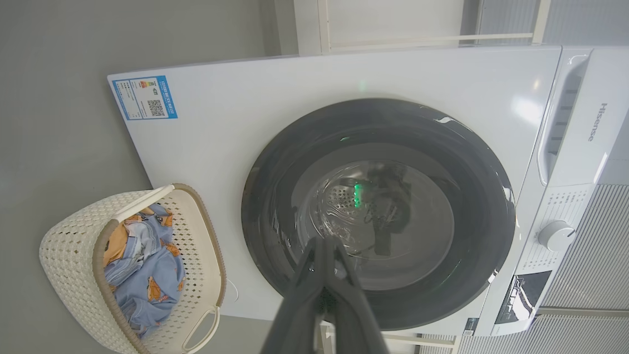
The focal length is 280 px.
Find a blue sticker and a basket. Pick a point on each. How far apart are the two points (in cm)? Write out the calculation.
Blue sticker: pixel (143, 92), depth: about 45.0 cm
Basket: pixel (73, 243), depth: about 34.6 cm
Offset across the image: about 22.9 cm
Depth offset = 45.0 - 34.6 = 10.4 cm
Distance = sqrt(offset across the image^2 + depth offset^2) = sqrt(22.9^2 + 10.4^2) = 25.2 cm
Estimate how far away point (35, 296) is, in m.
0.361
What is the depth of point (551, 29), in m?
0.910
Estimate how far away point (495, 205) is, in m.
0.424
